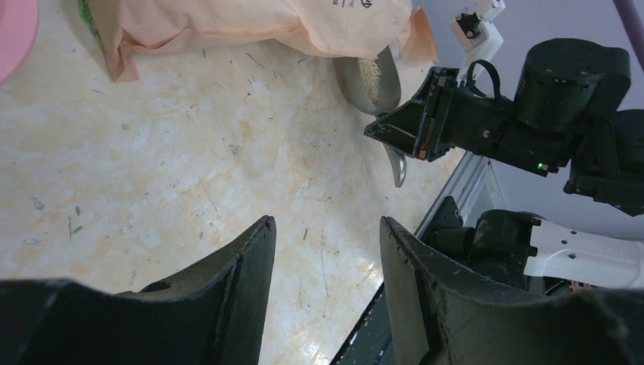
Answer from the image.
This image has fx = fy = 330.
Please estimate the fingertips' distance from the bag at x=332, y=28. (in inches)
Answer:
About 8.6 in
